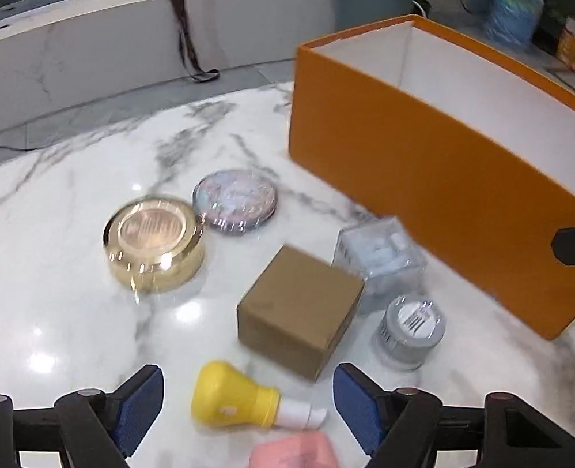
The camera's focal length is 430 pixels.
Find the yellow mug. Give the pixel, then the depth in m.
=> I don't see the yellow mug anywhere in the frame.
